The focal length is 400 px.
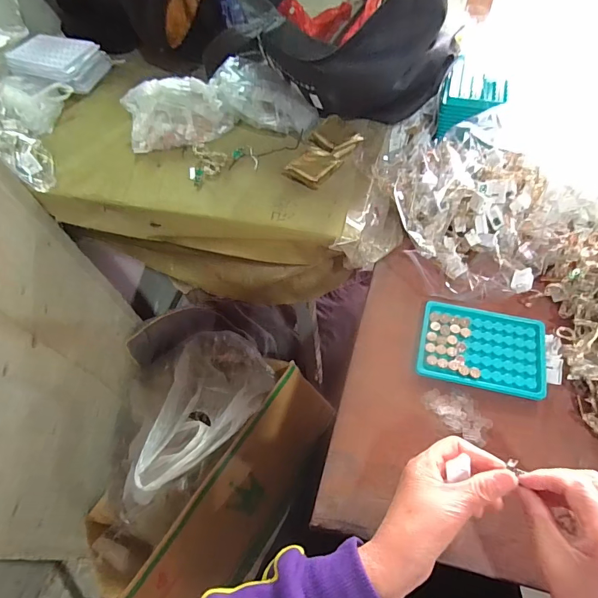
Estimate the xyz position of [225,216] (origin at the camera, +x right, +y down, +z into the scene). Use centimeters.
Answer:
(-9.3, -10.4, 52.9)

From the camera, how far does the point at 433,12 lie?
0.496m

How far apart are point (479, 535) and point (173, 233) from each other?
51.4cm

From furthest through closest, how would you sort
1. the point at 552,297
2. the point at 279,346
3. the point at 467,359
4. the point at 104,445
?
the point at 279,346
the point at 104,445
the point at 552,297
the point at 467,359

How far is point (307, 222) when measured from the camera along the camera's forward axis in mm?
516

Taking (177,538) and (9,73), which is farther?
(9,73)

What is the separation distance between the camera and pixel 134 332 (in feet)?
2.711

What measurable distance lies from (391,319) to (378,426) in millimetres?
130

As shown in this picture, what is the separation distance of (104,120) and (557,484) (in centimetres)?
79.7

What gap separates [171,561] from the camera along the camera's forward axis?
544 millimetres

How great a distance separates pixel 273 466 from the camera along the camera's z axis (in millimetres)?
653

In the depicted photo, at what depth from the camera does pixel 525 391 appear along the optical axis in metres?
0.390

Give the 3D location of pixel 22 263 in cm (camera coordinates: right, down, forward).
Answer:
(-38.9, -4.7, 59.1)

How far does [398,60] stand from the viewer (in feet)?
1.696

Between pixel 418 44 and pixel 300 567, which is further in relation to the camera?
pixel 418 44

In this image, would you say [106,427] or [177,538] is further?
[106,427]

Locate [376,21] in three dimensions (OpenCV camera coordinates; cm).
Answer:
(9.3, -32.4, 49.1)

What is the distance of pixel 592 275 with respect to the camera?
424 mm

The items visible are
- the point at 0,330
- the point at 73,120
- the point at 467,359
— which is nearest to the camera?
the point at 467,359

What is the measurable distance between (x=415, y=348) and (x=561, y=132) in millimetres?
416

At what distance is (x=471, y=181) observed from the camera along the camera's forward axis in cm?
49.6

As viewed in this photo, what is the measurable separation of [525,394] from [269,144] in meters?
0.481

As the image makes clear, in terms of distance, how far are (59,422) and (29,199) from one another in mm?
356
